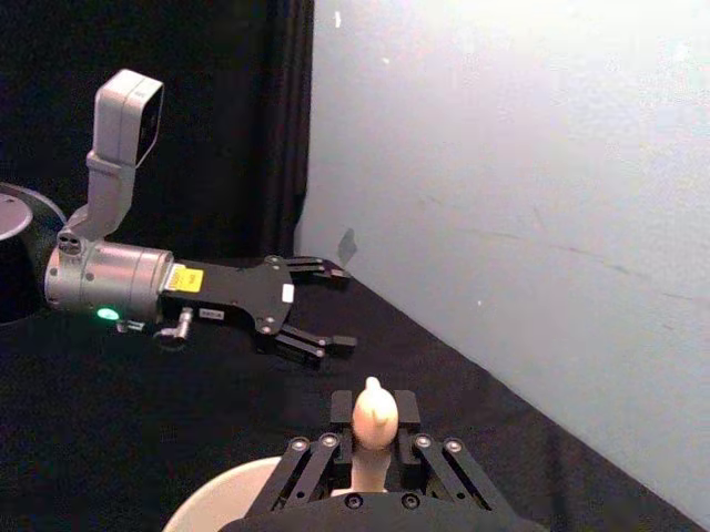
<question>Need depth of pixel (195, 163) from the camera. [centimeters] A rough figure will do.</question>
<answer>89cm</answer>
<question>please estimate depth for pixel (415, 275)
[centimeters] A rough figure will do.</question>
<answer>66cm</answer>
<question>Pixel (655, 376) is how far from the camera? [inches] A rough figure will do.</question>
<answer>15in</answer>
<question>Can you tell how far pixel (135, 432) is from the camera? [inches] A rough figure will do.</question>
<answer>14in</answer>
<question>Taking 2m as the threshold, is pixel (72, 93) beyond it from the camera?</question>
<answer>no</answer>
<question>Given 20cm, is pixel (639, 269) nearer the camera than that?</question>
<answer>no</answer>
